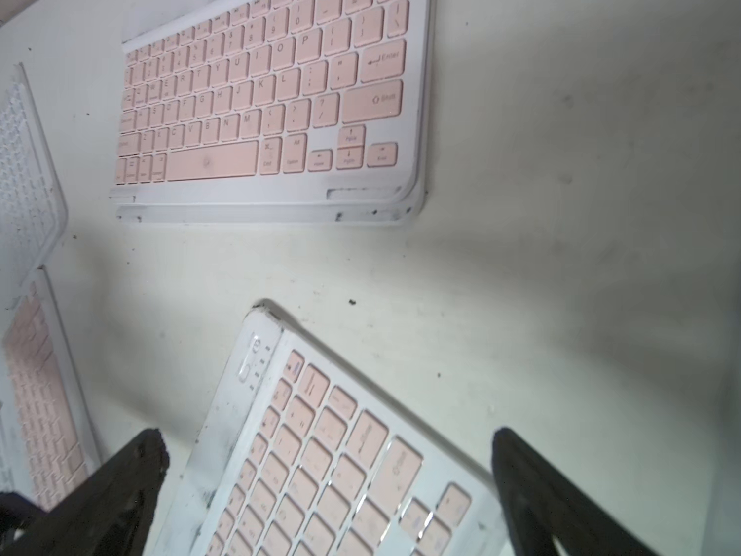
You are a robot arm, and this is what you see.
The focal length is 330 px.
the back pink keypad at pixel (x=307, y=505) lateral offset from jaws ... left: 0.4 inches
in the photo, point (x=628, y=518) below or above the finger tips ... below
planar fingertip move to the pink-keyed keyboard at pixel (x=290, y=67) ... left: 0.8 inches, up: 3.6 inches
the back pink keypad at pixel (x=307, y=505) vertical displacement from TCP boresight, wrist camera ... down: 3.8 inches
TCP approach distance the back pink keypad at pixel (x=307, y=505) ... 1.5 inches
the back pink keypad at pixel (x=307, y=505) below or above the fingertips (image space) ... below
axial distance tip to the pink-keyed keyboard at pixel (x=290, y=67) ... 5.7 inches
